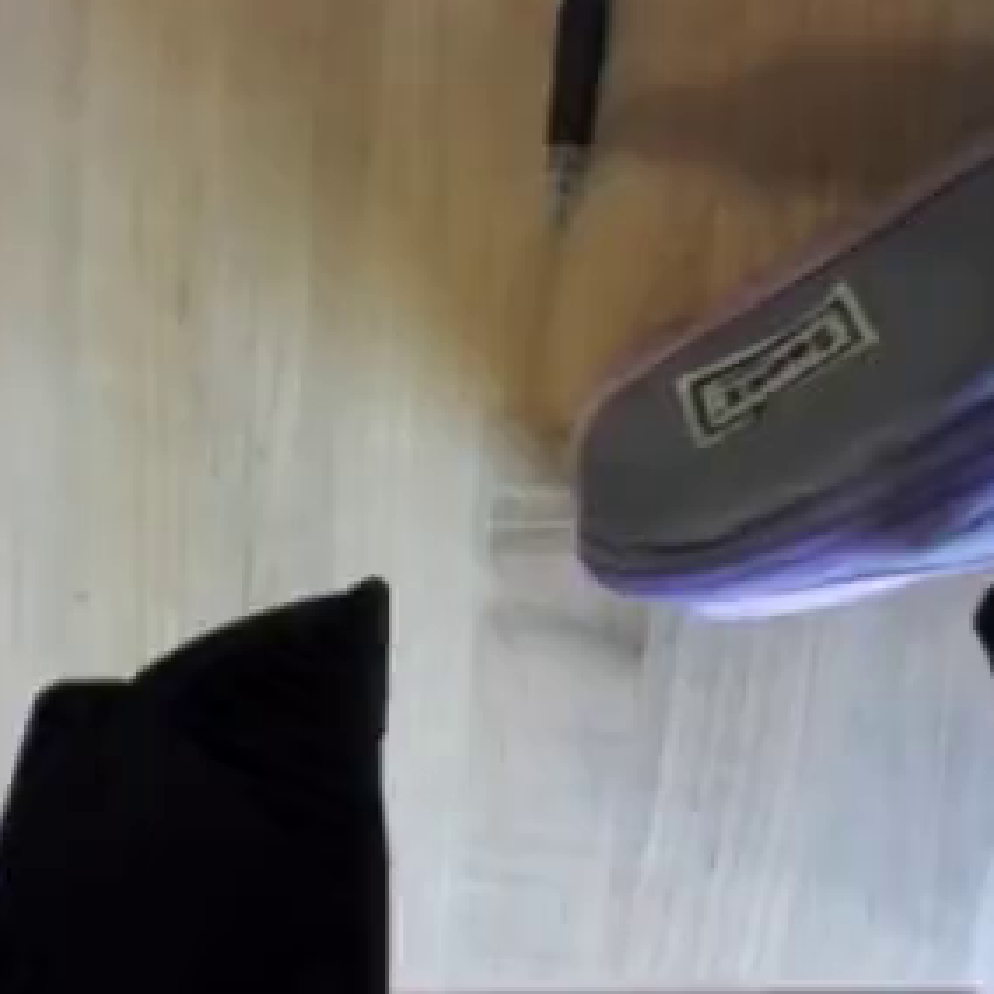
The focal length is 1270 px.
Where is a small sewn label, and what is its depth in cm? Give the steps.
Position in the image: (733, 386)
Endpoints: (688, 417), (863, 315)
Size in the image = sqrt((863 - 688)^2 + (417 - 315)^2) = 203 px
Actual size: about 3.8 cm
Depth = focal length * actual size / size in the image = 1270 * 3.8 / 203 = 23.8 cm
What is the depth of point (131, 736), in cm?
13.6
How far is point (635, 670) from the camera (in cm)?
34.2
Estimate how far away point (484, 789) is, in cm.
36.7
